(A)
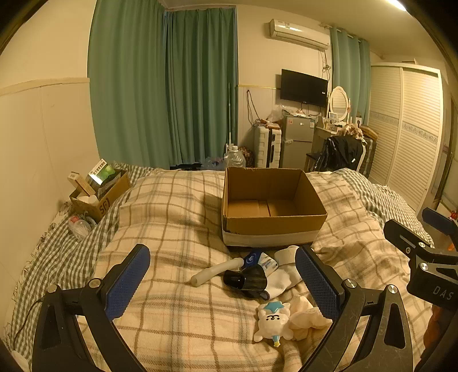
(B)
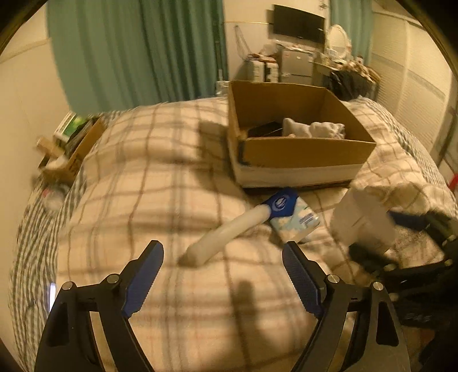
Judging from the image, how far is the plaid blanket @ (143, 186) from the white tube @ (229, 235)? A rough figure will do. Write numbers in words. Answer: twelve centimetres
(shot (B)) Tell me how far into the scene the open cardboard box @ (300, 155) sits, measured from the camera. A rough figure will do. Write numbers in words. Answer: nineteen centimetres
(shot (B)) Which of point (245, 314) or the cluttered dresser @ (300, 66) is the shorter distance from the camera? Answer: point (245, 314)
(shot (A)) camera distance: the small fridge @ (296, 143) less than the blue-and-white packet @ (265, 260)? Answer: no
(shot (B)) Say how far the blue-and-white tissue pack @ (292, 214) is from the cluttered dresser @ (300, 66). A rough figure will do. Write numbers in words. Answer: two hundred four centimetres
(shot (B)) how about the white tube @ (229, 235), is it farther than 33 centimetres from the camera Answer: no
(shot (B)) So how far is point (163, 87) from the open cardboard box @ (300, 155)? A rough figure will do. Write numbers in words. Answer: two hundred twenty-six centimetres
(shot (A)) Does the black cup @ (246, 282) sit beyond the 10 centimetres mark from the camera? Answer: yes
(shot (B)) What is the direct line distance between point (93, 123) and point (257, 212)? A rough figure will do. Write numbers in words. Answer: forty-nine centimetres
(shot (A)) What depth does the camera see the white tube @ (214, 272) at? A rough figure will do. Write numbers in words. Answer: twenty-eight centimetres
